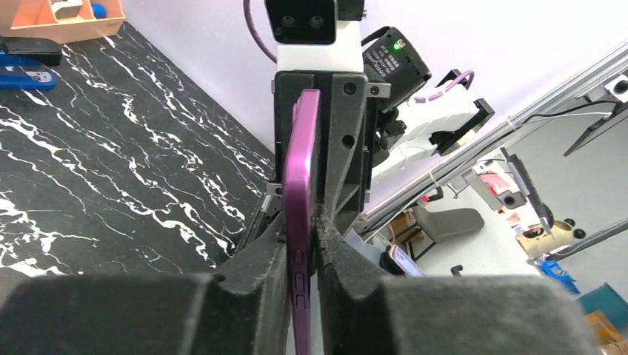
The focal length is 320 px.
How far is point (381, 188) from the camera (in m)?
0.849
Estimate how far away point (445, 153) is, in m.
0.550
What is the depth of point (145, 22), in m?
0.705
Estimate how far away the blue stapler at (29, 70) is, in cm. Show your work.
Actual size: about 6.5 cm
Edge pixels: (29, 89), (31, 38)
Size in the image = sqrt((31 - 29)^2 + (89 - 38)^2) = 51 px
Distance = focal length * actual size / size in the image = 320 * 6.5 / 51 = 40.8 cm
